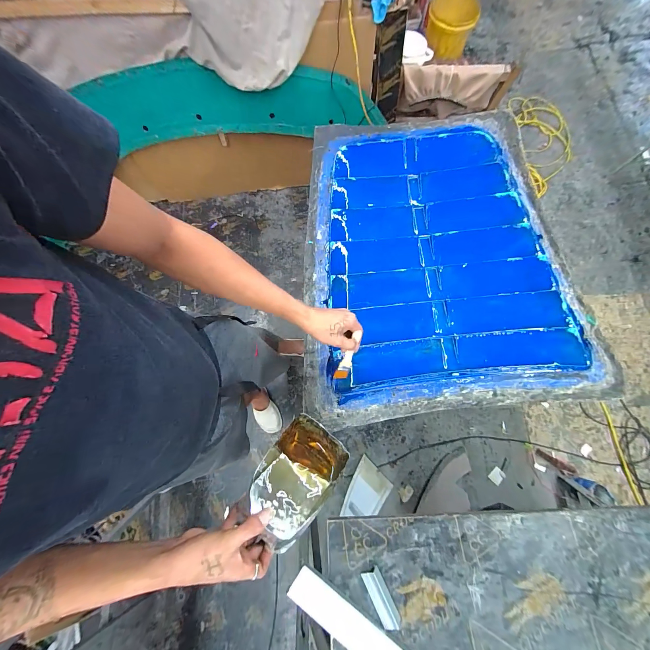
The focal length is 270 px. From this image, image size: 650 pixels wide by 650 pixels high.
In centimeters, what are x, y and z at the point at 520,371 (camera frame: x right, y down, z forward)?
(43.0, 10.2, 60.2)

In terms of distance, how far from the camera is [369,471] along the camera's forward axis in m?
1.29

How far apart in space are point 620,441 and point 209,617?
2023 mm

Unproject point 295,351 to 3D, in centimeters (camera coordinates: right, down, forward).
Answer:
(-14.8, 13.0, 137.0)

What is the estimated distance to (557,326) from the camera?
626 mm

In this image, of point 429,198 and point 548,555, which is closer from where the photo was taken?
point 548,555

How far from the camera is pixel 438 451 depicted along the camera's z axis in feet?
4.27

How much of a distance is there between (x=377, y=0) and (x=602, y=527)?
1.57 m

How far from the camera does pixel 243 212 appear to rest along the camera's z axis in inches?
63.49

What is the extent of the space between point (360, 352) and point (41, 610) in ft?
1.83

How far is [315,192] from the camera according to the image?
0.73 metres

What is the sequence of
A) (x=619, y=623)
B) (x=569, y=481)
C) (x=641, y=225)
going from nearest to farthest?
(x=619, y=623), (x=569, y=481), (x=641, y=225)

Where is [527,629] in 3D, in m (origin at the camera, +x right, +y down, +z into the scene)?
(0.337, 0.508, 0.457)

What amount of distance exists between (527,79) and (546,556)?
2.58 meters

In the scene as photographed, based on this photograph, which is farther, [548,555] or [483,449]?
[483,449]

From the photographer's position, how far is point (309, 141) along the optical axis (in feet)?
4.37

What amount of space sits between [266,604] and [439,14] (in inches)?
120.20

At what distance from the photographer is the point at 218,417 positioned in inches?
19.22

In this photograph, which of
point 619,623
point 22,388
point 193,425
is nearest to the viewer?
point 22,388

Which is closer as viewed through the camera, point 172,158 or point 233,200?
point 172,158

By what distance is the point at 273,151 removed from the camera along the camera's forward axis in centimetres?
139.5

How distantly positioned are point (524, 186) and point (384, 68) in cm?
84.0

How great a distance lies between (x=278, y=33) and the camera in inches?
37.06
